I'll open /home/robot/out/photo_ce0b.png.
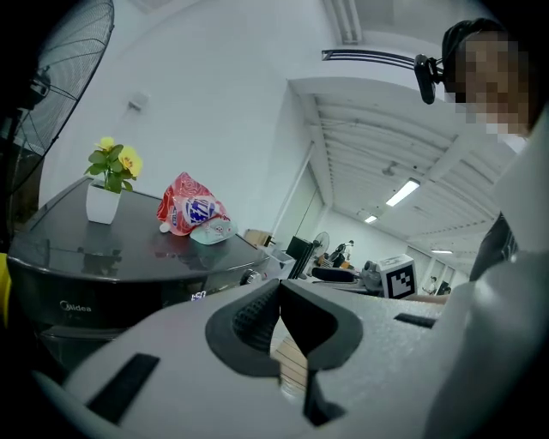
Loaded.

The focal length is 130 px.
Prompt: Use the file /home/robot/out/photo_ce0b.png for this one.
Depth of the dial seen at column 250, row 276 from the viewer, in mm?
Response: 351 mm.

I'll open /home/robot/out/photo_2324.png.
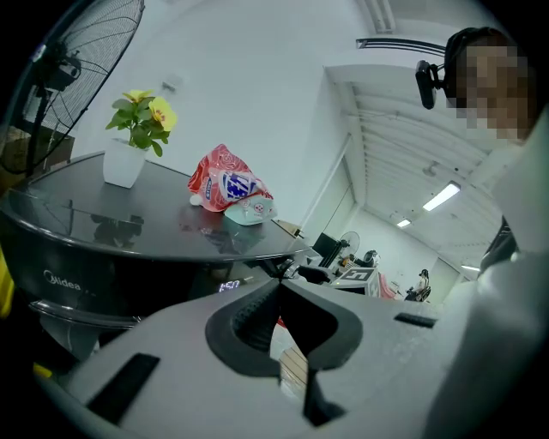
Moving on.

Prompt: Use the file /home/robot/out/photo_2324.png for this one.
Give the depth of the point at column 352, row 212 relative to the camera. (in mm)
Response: 4378 mm.

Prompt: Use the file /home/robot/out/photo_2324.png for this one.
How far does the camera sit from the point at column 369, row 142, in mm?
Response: 1862 mm.

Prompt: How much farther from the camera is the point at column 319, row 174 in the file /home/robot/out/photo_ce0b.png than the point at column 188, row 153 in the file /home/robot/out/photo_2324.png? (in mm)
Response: 2436 mm.

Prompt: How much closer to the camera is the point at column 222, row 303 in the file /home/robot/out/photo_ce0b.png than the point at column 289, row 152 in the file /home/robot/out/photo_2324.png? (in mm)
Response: 1084 mm.

